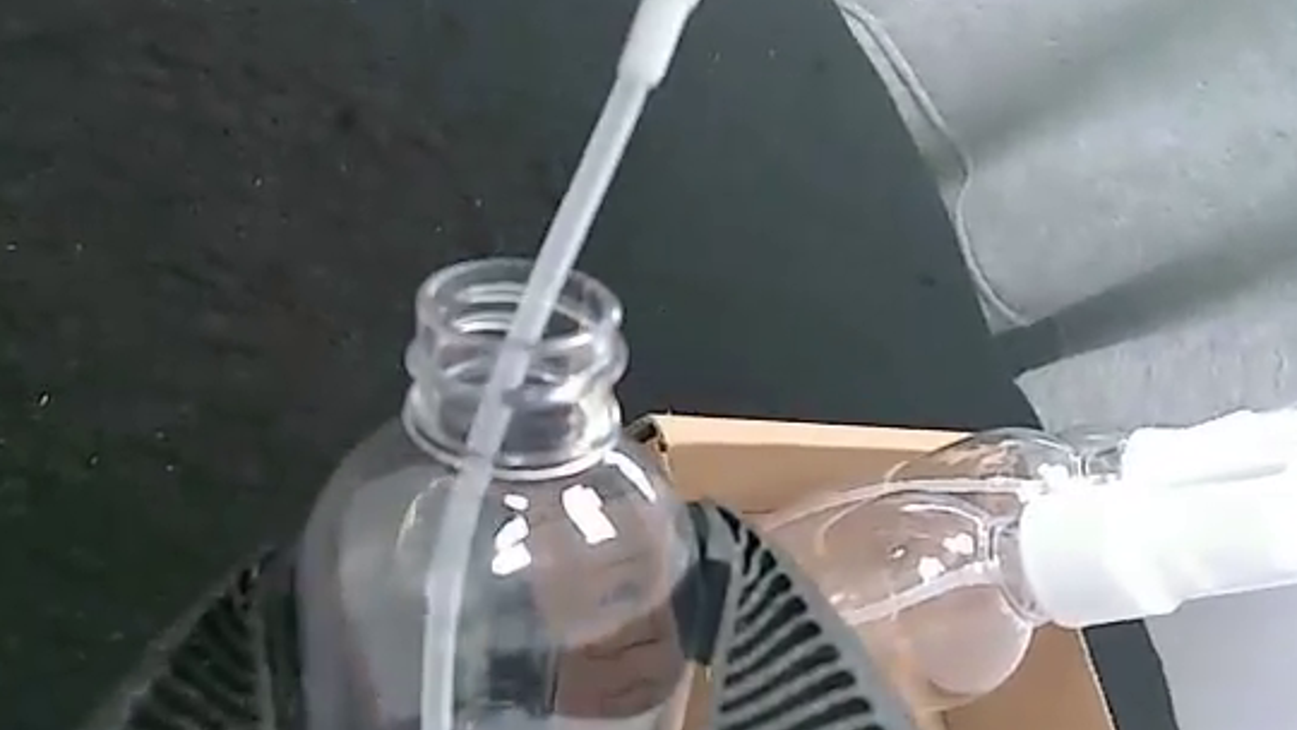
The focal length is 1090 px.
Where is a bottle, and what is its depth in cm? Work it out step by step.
Position in the image: (572, 661)
Endpoints: (303, 629), (676, 629)
Span in pixels = 676 - 303 = 373 px
Actual span ~ 4.2 cm
Depth = focal length * actual span / span in pixels = 1090 * 4.2 / 373 = 12.3 cm
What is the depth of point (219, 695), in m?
0.105
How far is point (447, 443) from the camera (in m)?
0.120
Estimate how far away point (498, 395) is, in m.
0.116
